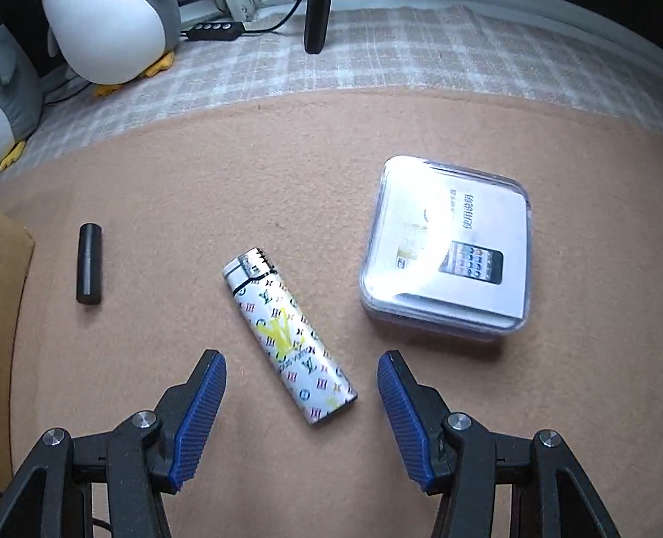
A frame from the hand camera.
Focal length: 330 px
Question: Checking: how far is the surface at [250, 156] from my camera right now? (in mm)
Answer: 185 millimetres or so.

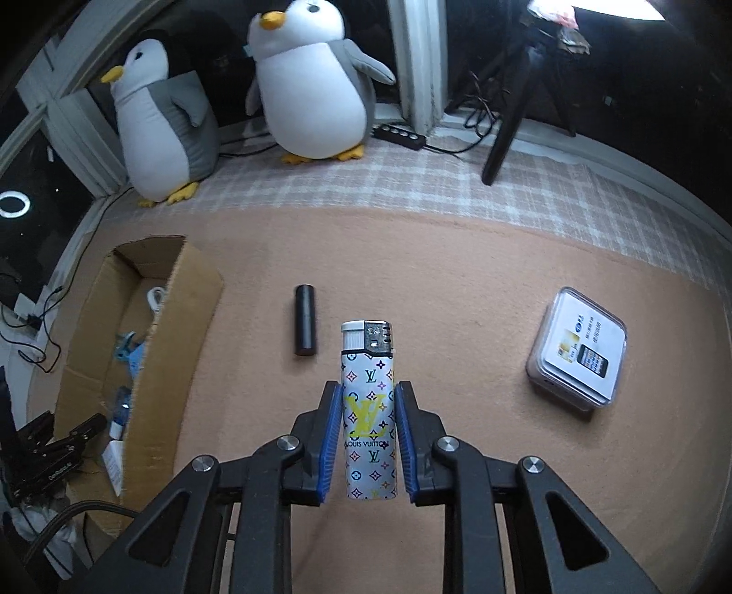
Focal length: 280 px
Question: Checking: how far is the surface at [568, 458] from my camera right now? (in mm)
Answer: 145 millimetres or so.

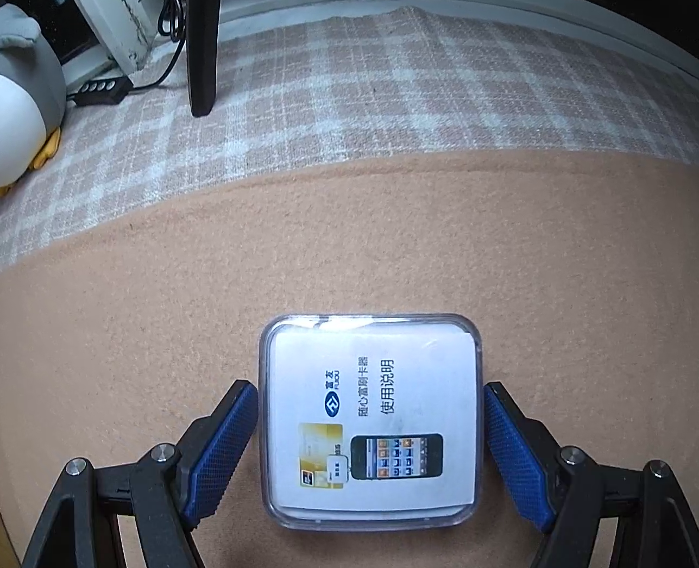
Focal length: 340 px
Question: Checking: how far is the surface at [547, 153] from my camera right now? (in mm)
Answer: 149 millimetres or so.

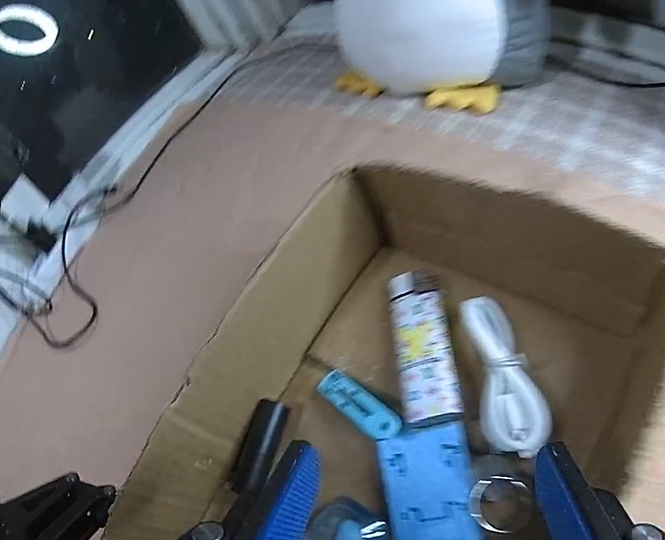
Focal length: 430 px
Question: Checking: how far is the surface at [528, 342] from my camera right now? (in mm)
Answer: 187 millimetres or so.

